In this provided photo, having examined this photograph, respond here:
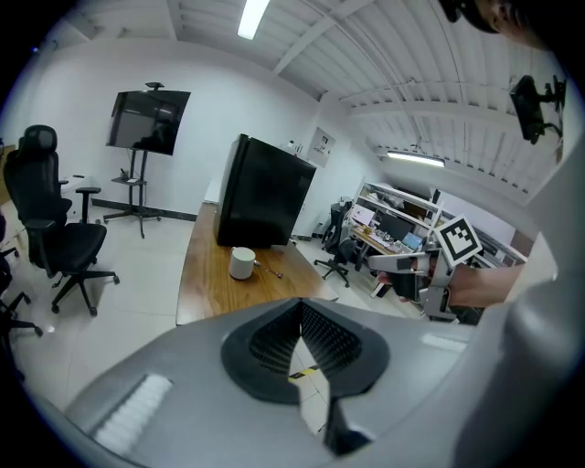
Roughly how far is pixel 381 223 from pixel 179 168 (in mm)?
3675

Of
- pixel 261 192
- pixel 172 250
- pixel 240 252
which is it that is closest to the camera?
pixel 240 252

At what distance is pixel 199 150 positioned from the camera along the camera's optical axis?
1.55 metres

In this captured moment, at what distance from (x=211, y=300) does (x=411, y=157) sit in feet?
11.32

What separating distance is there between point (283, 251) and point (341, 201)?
1.41 m

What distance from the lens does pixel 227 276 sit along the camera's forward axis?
45.3 cm

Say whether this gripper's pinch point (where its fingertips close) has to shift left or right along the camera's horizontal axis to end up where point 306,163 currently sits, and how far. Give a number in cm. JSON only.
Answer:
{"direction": "right", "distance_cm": 4.6}

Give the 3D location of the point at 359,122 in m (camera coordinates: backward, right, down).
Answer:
(-2.387, 1.411, -2.415)

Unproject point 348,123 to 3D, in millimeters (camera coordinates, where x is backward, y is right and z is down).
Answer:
(-2294, 1093, -2218)

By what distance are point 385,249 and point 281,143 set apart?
7.809 ft

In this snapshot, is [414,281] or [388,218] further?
[388,218]

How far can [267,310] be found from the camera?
0.09 meters

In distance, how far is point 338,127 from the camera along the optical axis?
2237 millimetres

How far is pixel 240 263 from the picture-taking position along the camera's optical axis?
0.43 m

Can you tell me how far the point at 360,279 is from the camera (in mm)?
2362

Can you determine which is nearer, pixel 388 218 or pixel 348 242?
pixel 348 242

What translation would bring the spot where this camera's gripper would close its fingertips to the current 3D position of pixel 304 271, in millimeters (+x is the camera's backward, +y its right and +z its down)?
(-555, 40, 143)

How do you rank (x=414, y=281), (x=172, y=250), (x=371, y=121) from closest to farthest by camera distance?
(x=414, y=281), (x=172, y=250), (x=371, y=121)

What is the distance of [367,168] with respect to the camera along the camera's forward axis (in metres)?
3.21

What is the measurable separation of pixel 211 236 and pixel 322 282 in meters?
0.59

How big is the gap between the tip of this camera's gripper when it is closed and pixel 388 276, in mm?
206

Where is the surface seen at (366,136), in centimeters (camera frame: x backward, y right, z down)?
(-271.0, 169.7, -229.3)

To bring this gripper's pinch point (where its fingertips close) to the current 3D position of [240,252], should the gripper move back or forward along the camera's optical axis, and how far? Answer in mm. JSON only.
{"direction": "forward", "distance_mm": 354}

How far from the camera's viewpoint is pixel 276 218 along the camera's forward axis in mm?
678

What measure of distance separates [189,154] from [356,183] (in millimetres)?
3452

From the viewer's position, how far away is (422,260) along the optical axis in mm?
172

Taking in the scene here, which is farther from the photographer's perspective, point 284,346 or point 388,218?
point 388,218
